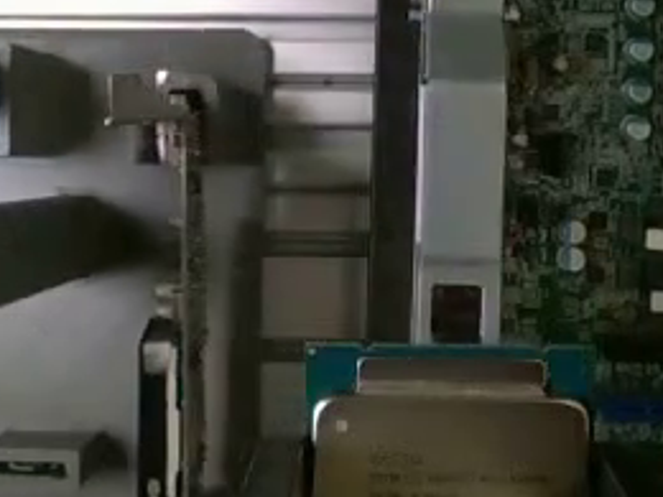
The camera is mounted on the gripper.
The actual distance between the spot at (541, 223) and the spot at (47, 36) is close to 0.192 m.
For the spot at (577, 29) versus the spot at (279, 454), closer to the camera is the spot at (279, 454).
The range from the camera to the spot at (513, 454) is 0.138 m.
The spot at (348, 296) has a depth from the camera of 0.370 m.
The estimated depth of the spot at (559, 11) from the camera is 0.340 m.
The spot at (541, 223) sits 0.345 m from the camera.
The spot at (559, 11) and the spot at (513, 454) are 0.236 m apart.
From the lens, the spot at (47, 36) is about 0.369 m away.
